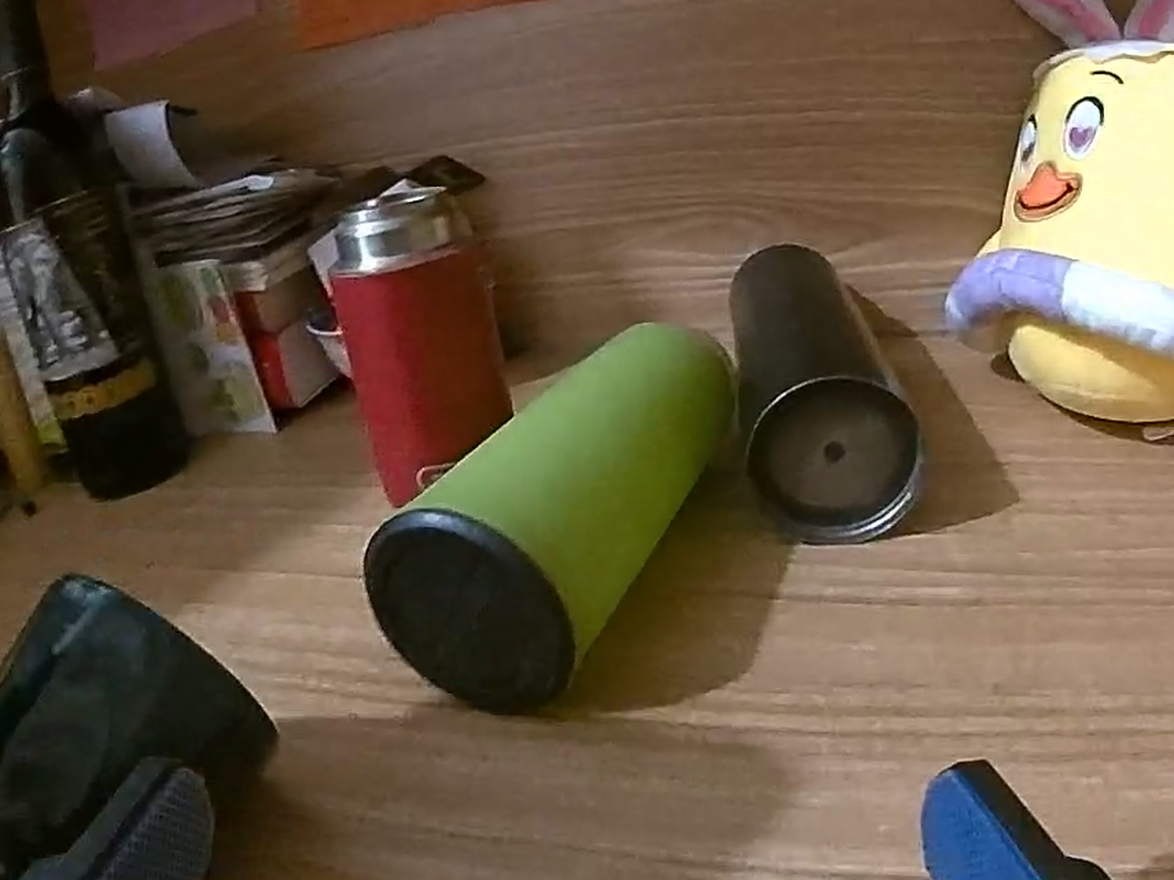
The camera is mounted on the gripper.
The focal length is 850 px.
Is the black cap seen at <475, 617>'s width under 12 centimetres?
yes

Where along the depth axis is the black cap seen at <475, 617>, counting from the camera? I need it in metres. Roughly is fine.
0.22 metres

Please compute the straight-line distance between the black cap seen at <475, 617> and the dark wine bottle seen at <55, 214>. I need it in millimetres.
320 millimetres

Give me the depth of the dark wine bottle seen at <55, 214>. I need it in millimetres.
349 millimetres

